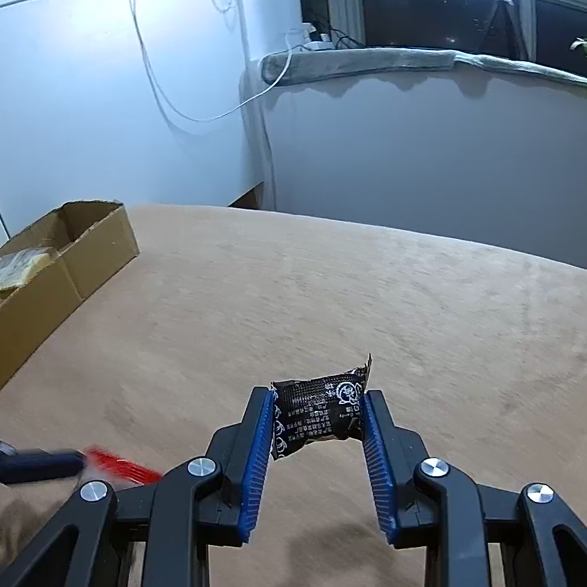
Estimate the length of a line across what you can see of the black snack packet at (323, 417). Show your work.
True size ~ 2.2 cm
Edges: (314, 378), (329, 439)
Size in pixels = sqrt((329 - 314)**2 + (439 - 378)**2) = 63 px
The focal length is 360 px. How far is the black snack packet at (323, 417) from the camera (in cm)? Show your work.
Depth = focal length * true size / size in pixels = 360 * 2.2 / 63 = 12.6 cm
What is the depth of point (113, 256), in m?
0.34
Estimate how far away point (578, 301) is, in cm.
25.5
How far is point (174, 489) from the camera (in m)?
0.07
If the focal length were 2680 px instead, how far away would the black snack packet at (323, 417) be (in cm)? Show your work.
Depth = focal length * true size / size in pixels = 2680 * 2.2 / 63 = 93.6 cm
